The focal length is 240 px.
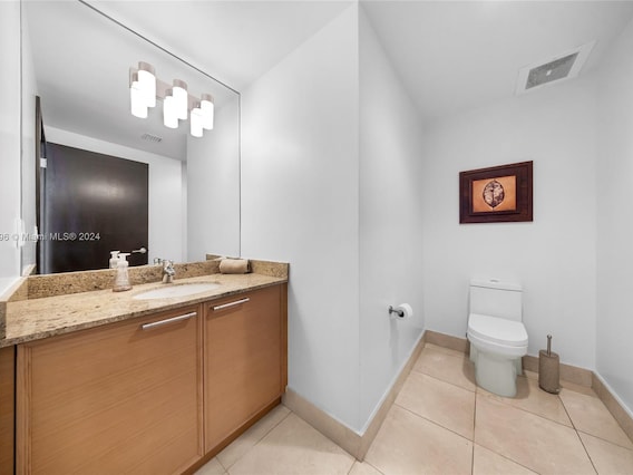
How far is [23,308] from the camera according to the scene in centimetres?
93

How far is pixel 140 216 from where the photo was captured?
1457 millimetres

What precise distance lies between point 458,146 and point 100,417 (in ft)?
9.82

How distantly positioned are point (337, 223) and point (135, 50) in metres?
1.54

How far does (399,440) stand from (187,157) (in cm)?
222

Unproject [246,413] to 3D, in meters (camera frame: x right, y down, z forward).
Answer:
(-0.39, 0.99, 1.34)

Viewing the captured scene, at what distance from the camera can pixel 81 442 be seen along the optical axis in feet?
2.64

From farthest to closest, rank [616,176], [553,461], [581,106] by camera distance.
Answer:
[581,106] > [616,176] > [553,461]

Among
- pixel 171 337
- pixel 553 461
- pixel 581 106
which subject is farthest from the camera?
pixel 581 106

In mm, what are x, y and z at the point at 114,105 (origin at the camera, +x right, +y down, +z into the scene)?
(-1158, -756, 1349)

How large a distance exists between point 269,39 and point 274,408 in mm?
2318

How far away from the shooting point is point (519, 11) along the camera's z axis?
1294 millimetres

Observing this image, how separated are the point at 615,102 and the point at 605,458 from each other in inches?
80.8

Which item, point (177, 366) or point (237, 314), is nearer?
point (177, 366)

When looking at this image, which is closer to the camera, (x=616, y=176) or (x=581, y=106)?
(x=616, y=176)

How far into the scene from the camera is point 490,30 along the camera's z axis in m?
1.41

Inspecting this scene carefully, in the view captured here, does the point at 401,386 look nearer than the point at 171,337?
No

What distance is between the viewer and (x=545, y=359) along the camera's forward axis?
1.76 metres

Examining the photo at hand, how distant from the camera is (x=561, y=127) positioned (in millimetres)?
1868

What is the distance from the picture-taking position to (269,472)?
3.80 feet

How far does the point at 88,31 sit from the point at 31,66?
12.9 inches

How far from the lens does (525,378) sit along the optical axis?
1.89 m

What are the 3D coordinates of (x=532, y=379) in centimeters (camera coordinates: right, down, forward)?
(168, 111, 187)
